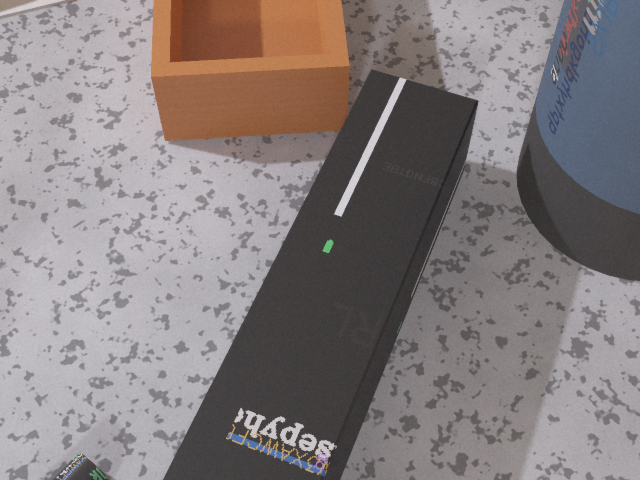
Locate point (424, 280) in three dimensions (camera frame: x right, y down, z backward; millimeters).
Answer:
(39, 15, -342)

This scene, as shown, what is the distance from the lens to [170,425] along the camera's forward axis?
310mm

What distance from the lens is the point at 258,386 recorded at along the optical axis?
271 millimetres

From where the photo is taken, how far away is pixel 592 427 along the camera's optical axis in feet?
1.017

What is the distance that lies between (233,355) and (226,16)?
0.191 meters

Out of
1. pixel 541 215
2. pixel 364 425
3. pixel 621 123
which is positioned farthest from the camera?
pixel 541 215

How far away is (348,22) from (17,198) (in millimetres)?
164

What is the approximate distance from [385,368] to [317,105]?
110 mm

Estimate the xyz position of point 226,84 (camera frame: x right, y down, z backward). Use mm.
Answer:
(-36, -59, -351)

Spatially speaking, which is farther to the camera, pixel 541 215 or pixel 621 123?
pixel 541 215

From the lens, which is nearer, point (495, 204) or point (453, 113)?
point (453, 113)

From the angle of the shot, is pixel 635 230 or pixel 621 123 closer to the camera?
pixel 621 123

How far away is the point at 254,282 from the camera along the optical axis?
34.1 centimetres

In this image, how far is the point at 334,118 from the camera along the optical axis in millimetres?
372

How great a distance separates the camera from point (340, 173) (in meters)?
0.314

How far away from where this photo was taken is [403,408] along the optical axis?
0.314 meters

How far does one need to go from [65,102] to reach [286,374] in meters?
0.180

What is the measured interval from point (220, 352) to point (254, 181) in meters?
0.076

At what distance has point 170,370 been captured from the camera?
322mm

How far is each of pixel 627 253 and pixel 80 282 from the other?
0.199 m

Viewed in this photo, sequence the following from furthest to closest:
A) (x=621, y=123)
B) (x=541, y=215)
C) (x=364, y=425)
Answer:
(x=541, y=215), (x=364, y=425), (x=621, y=123)

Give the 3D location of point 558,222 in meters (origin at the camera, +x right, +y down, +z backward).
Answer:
(0.088, -0.006, -0.339)

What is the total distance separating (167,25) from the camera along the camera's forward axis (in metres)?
0.360
